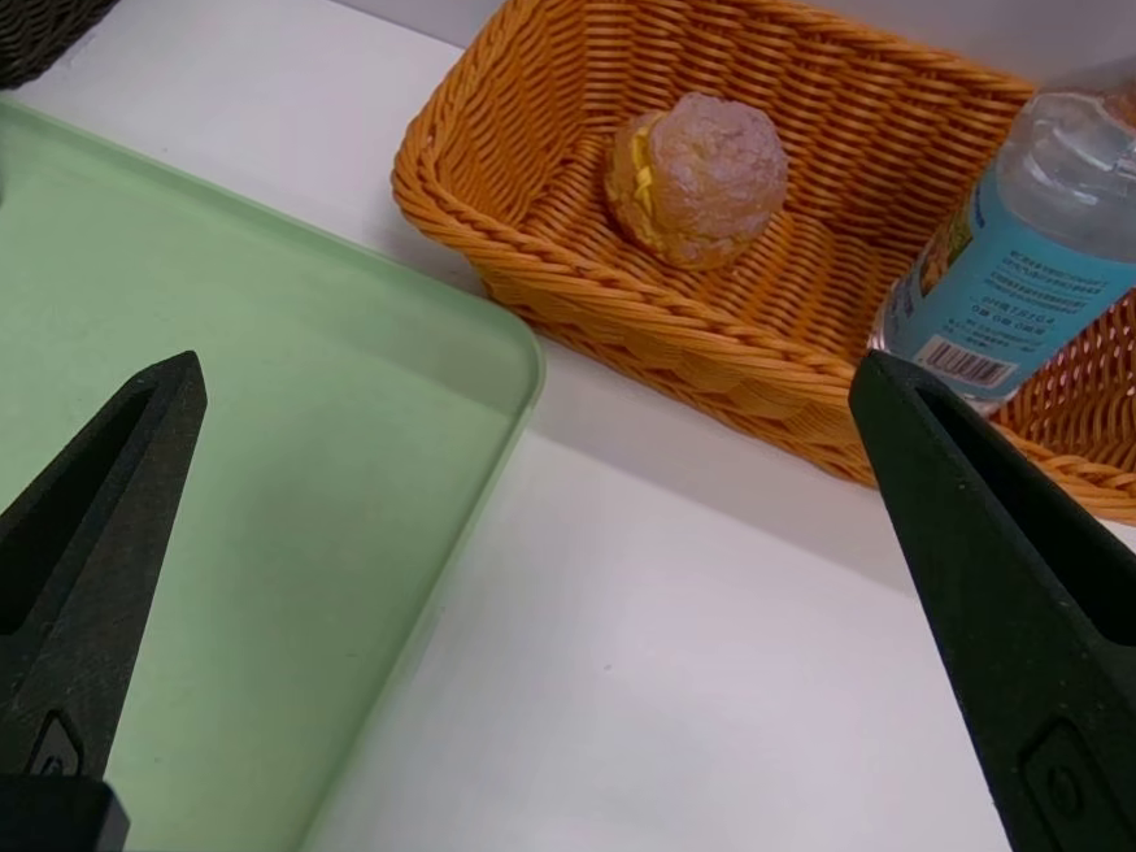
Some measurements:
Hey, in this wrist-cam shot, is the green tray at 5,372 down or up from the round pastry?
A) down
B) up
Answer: A) down
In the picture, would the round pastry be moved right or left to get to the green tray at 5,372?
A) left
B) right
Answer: A) left
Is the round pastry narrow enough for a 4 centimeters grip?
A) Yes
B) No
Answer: B) No
